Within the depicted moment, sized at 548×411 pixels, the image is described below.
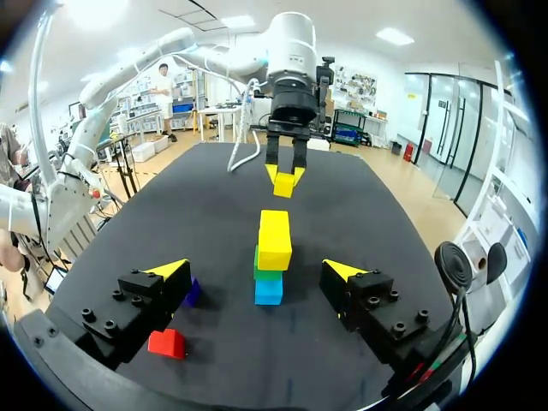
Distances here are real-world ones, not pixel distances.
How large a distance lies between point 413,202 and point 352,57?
362.1cm

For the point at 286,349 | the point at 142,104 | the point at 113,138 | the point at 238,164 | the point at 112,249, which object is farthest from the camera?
the point at 142,104

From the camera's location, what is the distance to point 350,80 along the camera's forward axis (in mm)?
3284

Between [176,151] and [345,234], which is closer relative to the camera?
[345,234]

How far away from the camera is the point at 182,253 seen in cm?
25.0

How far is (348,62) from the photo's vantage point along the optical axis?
119.59 inches

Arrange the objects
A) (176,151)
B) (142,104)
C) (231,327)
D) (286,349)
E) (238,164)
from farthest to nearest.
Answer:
(142,104) > (176,151) > (238,164) > (231,327) > (286,349)

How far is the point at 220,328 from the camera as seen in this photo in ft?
0.531

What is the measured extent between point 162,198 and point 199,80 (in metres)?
4.446

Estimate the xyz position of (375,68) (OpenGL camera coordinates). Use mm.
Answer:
(2780, 3235, -2907)

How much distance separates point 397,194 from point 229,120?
362.4cm

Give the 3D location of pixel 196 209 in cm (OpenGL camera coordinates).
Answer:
(-13.0, -2.0, -34.2)

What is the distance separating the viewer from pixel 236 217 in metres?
0.327

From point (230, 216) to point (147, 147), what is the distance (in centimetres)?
304.1

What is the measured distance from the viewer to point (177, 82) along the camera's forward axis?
136.35 inches

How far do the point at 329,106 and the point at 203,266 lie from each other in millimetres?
3965

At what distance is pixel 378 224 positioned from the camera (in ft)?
1.033

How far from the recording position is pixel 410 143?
325.7 cm

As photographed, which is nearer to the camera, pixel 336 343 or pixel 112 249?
pixel 336 343

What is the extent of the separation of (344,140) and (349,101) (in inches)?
44.02

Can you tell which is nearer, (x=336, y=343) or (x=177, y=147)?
(x=336, y=343)

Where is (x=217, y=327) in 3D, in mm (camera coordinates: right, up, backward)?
(-50, -145, -162)

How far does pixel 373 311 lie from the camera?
48 millimetres
